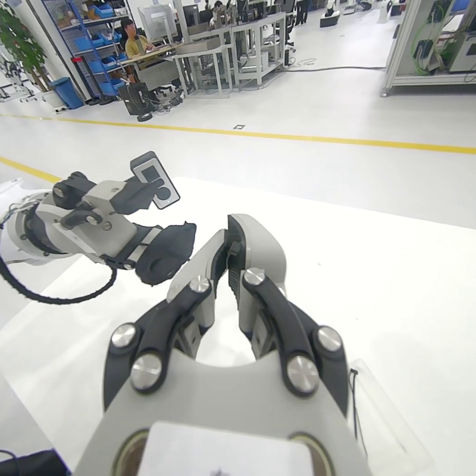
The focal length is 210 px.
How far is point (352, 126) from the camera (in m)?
2.095
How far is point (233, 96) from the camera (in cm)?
335.3
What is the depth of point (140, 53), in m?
3.396
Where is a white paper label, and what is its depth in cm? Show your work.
Pixel: (179, 454)
Edges: (143, 453), (309, 453)
Size in the image = 309 - 143 = 166 px
Real size: about 3.4 cm
Depth = focal length * real size / size in the image = 210 * 3.4 / 166 = 4.3 cm
